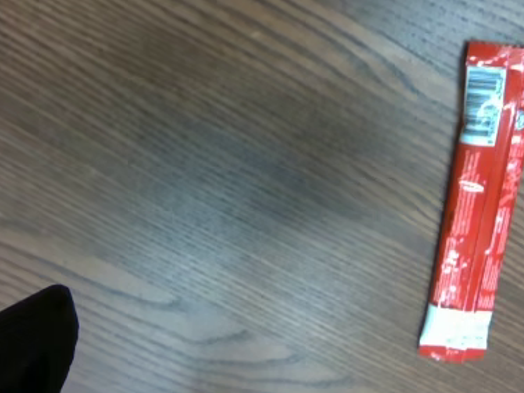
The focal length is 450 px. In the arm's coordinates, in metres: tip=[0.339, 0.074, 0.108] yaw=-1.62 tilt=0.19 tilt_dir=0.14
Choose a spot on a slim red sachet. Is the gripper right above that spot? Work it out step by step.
Slim red sachet: at (508, 68)
Going straight down, the gripper lands at: (315, 156)
Offset right in the picture ≈ 0.080 m
Offset up in the picture ≈ 0.041 m
Picture right, in the arm's axes = (cos(yaw), sin(yaw)) = (cos(-1.62), sin(-1.62)) = (-0.049, -0.999)
Picture up, in the arm's axes = (-sin(yaw), cos(yaw)) = (0.999, -0.049)
Move = offset right × picture right + offset up × picture up = 0.080 × (-0.049, -0.999) + 0.041 × (0.999, -0.049) = (0.037, -0.082) m
New position = tip + move = (0.339, 0.074) + (0.037, -0.082) = (0.376, -0.008) m
Distance to move = √(0.037² + (-0.082)²) = 0.090 m
Lined up (within 0.02 m)? 0.090 ≥ 0.02, so no
